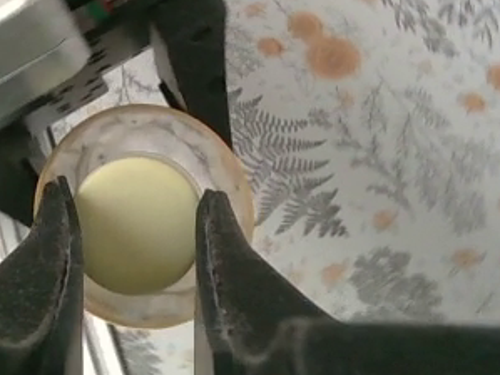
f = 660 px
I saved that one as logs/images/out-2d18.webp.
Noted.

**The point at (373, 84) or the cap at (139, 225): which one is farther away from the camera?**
point at (373, 84)

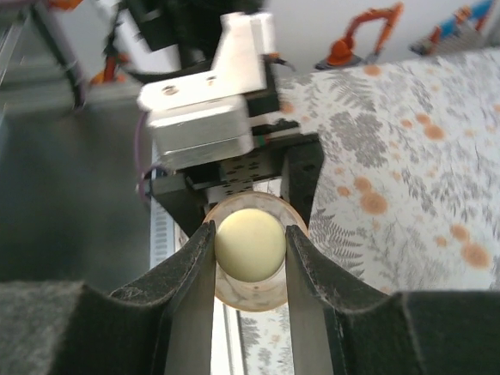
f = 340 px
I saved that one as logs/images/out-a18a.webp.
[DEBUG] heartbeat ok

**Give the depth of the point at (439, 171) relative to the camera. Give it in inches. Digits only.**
24.2

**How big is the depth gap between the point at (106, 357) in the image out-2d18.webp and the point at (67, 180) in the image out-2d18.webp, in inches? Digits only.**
13.3

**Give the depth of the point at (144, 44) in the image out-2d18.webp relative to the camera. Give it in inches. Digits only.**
8.6

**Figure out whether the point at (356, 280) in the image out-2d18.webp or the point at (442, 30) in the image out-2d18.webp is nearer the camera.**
point at (356, 280) in the image out-2d18.webp

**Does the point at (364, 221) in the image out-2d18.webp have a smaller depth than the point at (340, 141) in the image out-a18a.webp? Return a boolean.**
True

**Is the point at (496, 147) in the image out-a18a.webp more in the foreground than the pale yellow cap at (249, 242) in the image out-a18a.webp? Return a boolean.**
False

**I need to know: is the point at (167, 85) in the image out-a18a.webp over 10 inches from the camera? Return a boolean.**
False

